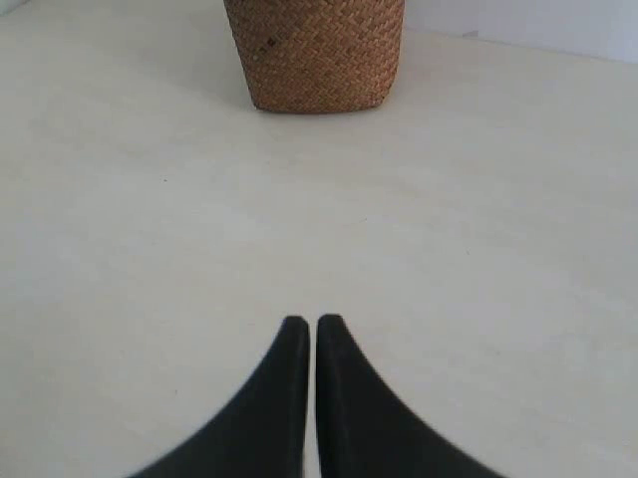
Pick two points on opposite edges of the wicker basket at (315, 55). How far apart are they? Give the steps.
True size ~ 18.2 cm
Opposite edges: (240, 56), (398, 56)
Apparent size = 398 - 240 = 158 px
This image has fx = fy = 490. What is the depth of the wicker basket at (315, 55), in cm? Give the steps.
Depth = focal length * true size / apparent size = 490 * 18.2 / 158 = 56.4 cm
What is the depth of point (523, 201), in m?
0.479
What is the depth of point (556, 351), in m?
0.377
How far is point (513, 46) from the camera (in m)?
0.658
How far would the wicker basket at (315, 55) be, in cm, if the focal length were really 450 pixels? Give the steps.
Depth = focal length * true size / apparent size = 450 * 18.2 / 158 = 51.8 cm
